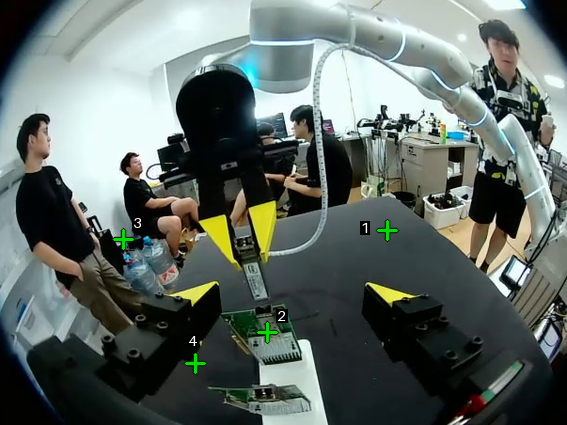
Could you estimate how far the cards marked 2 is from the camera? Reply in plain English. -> Depth: 17.8 cm.
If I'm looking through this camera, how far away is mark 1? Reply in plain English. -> That's 46.4 cm.
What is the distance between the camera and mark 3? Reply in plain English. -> The camera is 158.0 cm from mark 3.
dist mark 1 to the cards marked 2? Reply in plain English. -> My estimate is 41.4 cm.
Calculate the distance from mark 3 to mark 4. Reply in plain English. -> I'd say 205.2 cm.
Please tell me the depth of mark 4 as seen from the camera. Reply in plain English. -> 23.4 cm.
